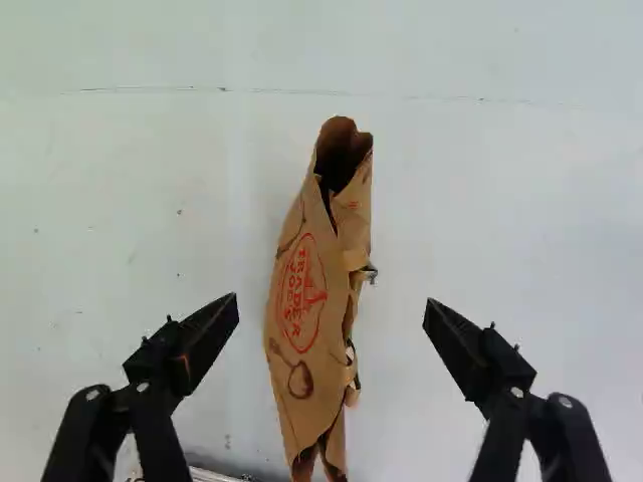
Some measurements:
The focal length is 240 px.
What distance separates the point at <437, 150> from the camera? 580 millimeters or so.
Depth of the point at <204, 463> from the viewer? About 558 millimeters.
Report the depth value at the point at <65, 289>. 518 millimeters.
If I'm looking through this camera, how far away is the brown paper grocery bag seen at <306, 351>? Its depth is about 327 millimeters.
